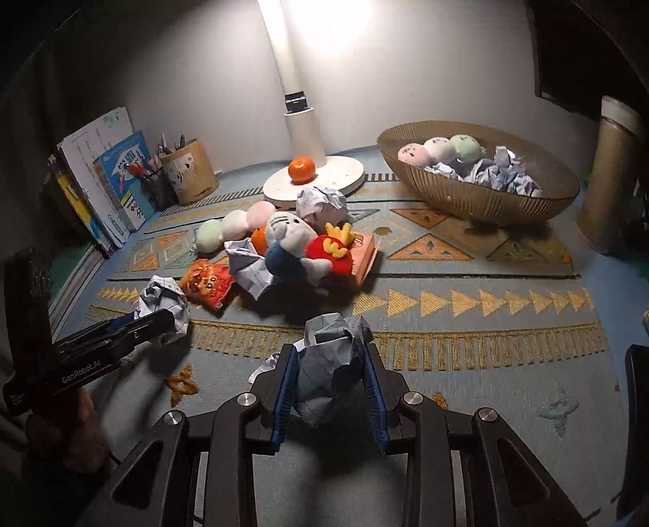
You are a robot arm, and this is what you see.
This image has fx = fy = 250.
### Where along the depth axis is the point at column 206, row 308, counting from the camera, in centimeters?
23.4 cm

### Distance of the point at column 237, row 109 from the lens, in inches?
14.3 in

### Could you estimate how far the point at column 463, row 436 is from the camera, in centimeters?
6.2 cm

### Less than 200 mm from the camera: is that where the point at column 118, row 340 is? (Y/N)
Y

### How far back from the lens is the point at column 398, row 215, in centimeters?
27.4 cm

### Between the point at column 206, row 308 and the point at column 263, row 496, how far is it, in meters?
0.184 m

